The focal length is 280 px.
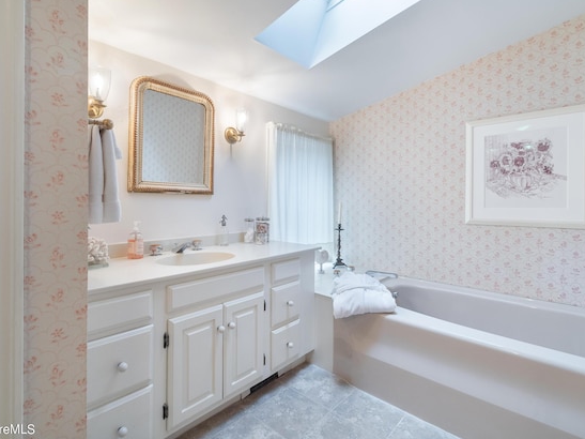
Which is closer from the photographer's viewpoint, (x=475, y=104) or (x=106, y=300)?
(x=106, y=300)

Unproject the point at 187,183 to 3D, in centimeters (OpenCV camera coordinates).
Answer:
(-71, -24, 194)

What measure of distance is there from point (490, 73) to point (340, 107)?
121 centimetres

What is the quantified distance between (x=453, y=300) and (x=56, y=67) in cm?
261

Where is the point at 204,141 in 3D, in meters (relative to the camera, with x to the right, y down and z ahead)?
(-0.61, -0.55, 2.02)

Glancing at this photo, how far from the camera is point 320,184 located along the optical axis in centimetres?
287

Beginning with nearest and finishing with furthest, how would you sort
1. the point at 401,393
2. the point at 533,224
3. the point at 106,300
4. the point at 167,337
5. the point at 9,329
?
the point at 9,329
the point at 106,300
the point at 167,337
the point at 401,393
the point at 533,224

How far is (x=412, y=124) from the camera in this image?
2511mm

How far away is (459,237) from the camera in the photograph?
230 cm

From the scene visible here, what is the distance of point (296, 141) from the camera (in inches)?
103

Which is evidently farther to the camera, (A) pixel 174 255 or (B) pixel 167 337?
(A) pixel 174 255

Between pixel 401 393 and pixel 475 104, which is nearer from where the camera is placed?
pixel 401 393

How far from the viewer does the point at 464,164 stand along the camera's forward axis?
225cm

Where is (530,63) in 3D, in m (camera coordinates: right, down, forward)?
(1.68, -1.09, 1.98)

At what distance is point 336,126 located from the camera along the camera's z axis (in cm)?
305

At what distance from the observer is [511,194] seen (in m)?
2.07

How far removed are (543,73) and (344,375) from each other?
248 centimetres

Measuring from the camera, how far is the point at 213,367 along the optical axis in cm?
146

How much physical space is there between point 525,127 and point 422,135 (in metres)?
0.70

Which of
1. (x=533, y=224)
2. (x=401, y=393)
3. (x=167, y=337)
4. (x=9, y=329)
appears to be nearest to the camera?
(x=9, y=329)

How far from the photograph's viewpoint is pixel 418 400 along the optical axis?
159cm

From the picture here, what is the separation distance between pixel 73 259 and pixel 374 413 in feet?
5.54

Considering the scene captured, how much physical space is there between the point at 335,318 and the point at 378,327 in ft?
1.05
